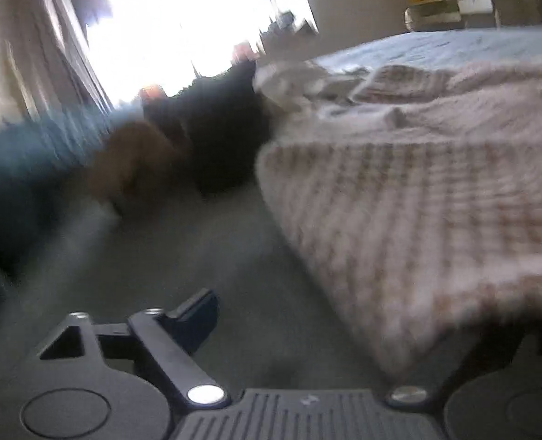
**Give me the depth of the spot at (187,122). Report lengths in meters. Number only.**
0.47

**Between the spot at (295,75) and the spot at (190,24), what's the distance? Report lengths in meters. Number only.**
2.04

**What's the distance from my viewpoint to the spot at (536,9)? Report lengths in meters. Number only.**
1.31

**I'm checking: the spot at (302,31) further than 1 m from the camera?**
yes

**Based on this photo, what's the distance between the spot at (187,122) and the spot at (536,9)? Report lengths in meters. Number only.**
2.17

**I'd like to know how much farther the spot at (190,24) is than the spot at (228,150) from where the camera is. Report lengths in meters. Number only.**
1.78

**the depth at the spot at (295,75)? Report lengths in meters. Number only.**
0.68

